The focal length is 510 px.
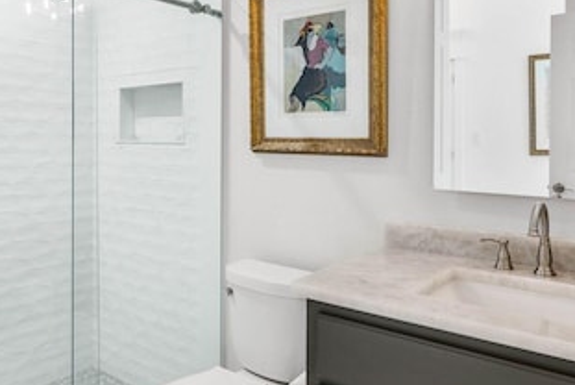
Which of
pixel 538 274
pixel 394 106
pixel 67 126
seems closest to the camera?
pixel 538 274

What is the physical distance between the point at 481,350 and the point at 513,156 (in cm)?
65

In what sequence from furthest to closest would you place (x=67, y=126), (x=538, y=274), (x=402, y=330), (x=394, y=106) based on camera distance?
(x=67, y=126) → (x=394, y=106) → (x=538, y=274) → (x=402, y=330)

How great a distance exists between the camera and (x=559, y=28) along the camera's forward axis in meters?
1.35

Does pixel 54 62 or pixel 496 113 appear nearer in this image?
pixel 496 113

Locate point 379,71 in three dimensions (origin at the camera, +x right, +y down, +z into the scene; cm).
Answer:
(30, -40, 166)

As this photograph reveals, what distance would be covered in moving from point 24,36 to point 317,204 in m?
1.36

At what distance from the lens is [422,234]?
1.62 m

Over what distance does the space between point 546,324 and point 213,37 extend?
5.34ft

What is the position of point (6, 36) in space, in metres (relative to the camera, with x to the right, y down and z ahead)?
(-1.12, -0.63, 2.00)

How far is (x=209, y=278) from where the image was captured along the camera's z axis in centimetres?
221

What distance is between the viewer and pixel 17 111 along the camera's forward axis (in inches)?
80.6

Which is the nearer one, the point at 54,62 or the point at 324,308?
the point at 324,308

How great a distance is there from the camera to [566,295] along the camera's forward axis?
1262 mm

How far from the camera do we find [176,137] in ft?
7.21

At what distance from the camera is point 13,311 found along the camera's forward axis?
215cm

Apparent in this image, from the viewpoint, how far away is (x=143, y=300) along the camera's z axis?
2.24 meters

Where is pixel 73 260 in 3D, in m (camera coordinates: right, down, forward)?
(-0.84, 0.26, 2.04)

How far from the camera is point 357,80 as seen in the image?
1.73 metres

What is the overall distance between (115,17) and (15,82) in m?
0.48

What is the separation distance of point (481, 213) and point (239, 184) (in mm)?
963

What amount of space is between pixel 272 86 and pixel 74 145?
2.59 feet

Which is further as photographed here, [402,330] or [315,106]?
[315,106]
